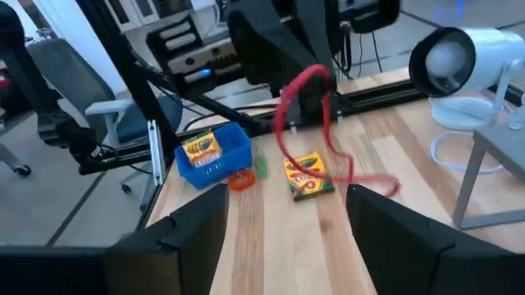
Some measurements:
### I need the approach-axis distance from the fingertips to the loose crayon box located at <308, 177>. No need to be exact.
33cm

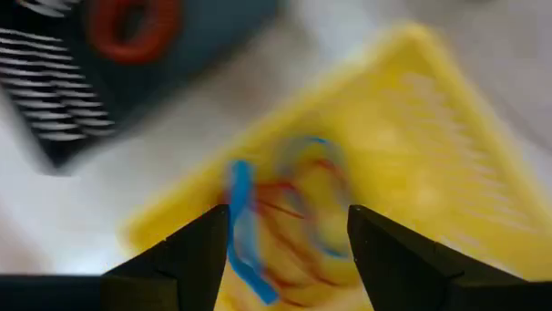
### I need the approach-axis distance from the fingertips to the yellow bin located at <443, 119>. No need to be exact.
6cm

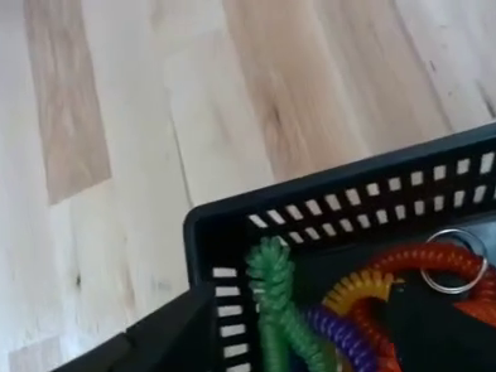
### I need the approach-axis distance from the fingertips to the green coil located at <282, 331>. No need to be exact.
3cm

